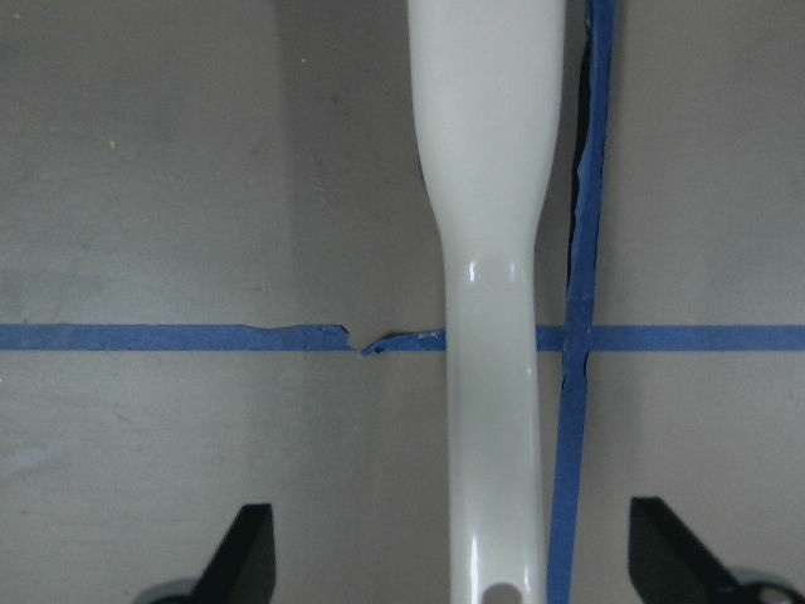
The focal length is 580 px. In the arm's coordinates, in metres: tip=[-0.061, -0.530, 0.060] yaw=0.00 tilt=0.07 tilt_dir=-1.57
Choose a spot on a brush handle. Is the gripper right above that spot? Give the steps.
Brush handle: at (496, 313)
Going straight down, the gripper lands at: (449, 516)
Gap right in the picture ≈ 0.012 m
Gap up in the picture ≈ 0.057 m
Picture right, in the arm's axes = (cos(yaw), sin(yaw)) = (cos(0.00), sin(0.00)) = (1.000, 0.000)
Picture up, in the arm's axes = (-sin(yaw), cos(yaw)) = (0.000, 1.000)
Move = gap right × picture right + gap up × picture up = 0.012 × (1.000, 0.000) + 0.057 × (0.000, 1.000) = (0.012, 0.057) m
Goal = tip + move = (-0.061, -0.530) + (0.012, 0.057) = (-0.049, -0.473) m
Length of the move = √(0.012² + 0.057²) = 0.058 m
Lined up (within 0.02 m)? 0.058 ≥ 0.02, so no
